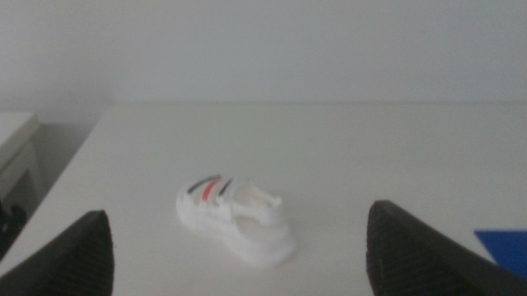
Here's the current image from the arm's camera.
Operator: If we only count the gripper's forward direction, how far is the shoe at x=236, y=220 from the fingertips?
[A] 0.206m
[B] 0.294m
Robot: A
